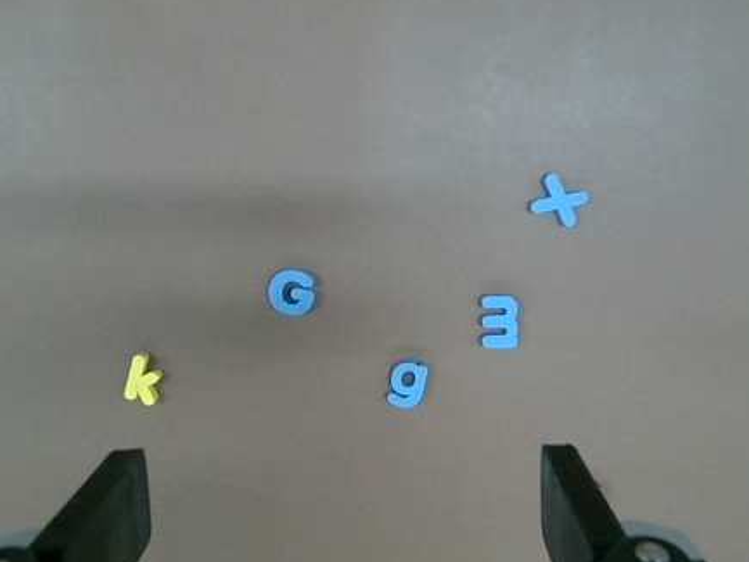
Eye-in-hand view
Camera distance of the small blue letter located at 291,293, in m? The distance from the camera to the small blue letter located at 291,293 is 0.460 metres.
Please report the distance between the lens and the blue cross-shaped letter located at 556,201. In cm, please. The blue cross-shaped letter located at 556,201 sits 44.7 centimetres from the camera.
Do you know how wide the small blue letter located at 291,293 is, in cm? The small blue letter located at 291,293 has a width of 3.0 centimetres.
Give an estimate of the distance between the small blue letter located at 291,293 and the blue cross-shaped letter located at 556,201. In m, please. The distance of the small blue letter located at 291,293 from the blue cross-shaped letter located at 556,201 is about 0.189 metres.
